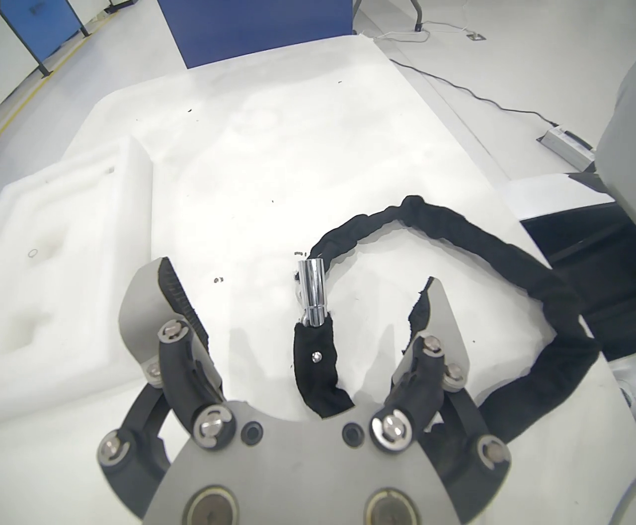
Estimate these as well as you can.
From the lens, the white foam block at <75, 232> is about 0.237 m away.
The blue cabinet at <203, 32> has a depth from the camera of 0.488 m.
